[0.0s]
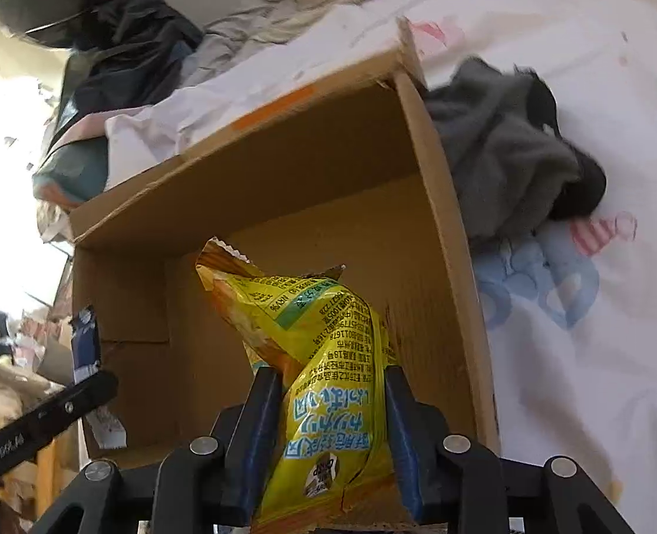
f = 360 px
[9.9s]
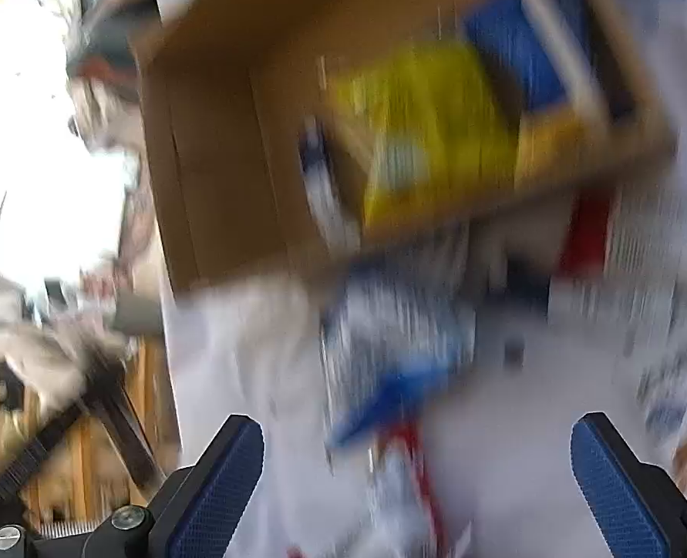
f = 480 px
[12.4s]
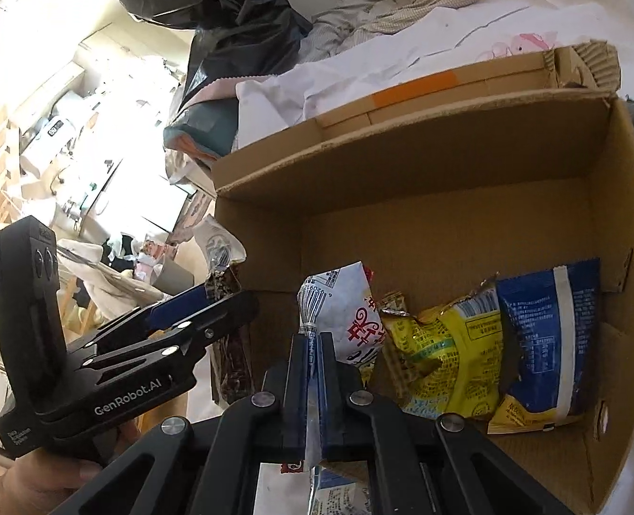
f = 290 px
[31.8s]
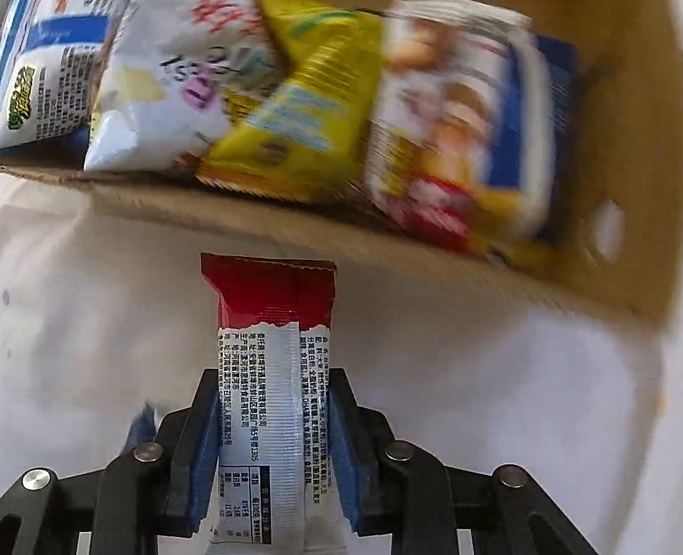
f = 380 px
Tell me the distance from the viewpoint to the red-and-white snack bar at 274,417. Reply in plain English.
The depth of the red-and-white snack bar at 274,417 is 10.2 cm.

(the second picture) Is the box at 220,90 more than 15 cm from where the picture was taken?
yes

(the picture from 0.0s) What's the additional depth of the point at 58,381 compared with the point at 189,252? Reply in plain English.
The difference in camera distance, the point at 58,381 minus the point at 189,252, is 95.8 cm.

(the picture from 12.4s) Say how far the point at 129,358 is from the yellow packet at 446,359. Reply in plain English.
The estimated distance from the yellow packet at 446,359 to the point at 129,358 is 16.0 cm.

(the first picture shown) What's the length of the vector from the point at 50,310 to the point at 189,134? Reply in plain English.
In the real scene, the point at 50,310 and the point at 189,134 are separated by 232.6 cm, point to point.

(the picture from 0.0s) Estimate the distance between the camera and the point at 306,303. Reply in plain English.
The depth of the point at 306,303 is 11.1 cm.

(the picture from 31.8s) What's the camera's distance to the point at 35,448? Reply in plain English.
Relative to the camera, the point at 35,448 sits at a depth of 15.9 cm.

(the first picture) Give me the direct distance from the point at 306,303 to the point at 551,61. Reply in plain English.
The 3D distance between the point at 306,303 and the point at 551,61 comes to 35.4 cm.

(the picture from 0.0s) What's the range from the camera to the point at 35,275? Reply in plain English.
In camera coordinates, the point at 35,275 has a depth of 201.6 cm.

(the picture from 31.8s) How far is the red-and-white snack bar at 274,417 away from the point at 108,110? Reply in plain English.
Going straight from the red-and-white snack bar at 274,417 to the point at 108,110 covers 12.2 cm.

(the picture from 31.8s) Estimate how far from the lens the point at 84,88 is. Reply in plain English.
The depth at the point at 84,88 is 12.5 cm.

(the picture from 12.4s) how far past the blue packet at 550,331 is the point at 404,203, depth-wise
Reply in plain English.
The depth gap between the blue packet at 550,331 and the farther point at 404,203 is 10.7 cm.

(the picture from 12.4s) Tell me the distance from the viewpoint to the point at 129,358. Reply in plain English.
The depth of the point at 129,358 is 11.2 cm.

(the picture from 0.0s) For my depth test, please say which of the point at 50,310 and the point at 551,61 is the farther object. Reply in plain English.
Of the two, the point at 50,310 and the point at 551,61, the farther is the point at 50,310.

